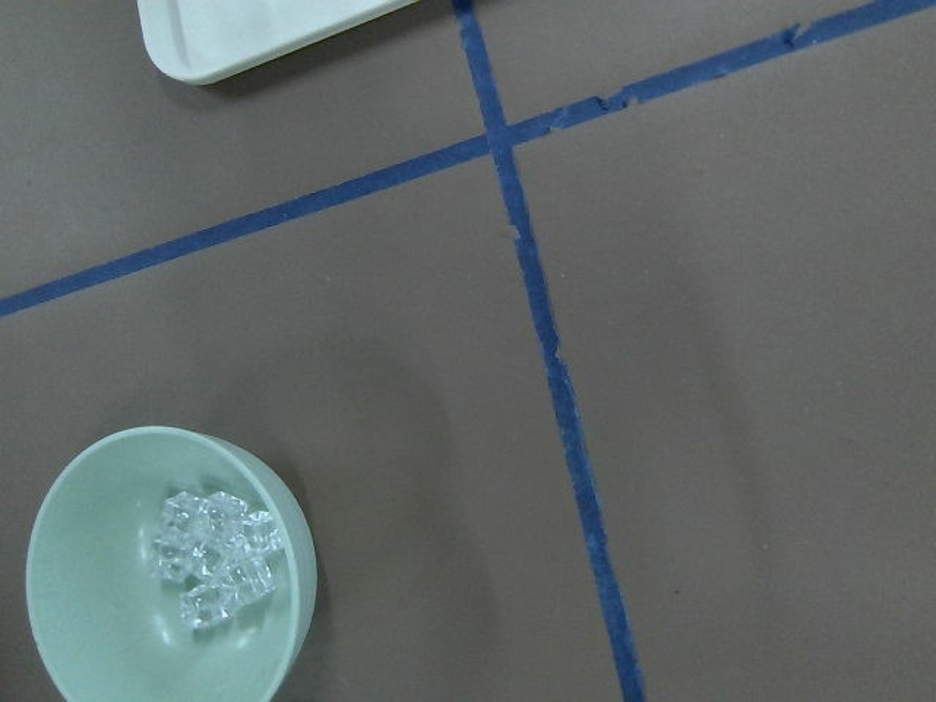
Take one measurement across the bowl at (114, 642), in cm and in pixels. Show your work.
Real span ≈ 13.4 cm
Opposite edges: (27, 564), (315, 564)
Span in pixels = 315 − 27 = 288 px
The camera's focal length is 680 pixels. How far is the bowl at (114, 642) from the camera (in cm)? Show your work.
Depth = focal length × real span ÷ span in pixels = 680 × 13.4 ÷ 288 = 31.6 cm
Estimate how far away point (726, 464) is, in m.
0.285
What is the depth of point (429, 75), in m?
0.326
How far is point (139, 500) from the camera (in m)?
0.334
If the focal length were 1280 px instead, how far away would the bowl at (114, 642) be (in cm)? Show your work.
Depth = focal length × real span ÷ span in pixels = 1280 × 13.4 ÷ 288 = 59.6 cm
